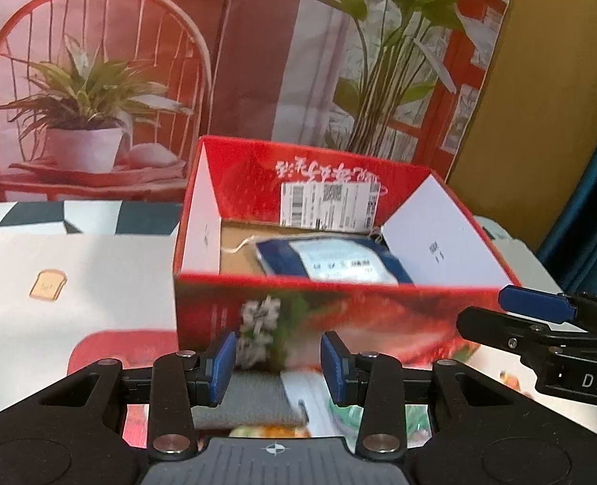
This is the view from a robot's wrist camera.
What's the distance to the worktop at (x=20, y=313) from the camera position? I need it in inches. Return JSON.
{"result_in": 10.8}
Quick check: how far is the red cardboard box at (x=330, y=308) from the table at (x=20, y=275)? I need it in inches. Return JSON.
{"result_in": 13.2}
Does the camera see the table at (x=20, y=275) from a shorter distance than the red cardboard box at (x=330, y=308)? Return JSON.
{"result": false}
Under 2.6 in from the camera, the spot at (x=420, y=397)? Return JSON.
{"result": false}
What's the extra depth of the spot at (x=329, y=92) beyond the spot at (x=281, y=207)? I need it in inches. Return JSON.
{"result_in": 4.2}
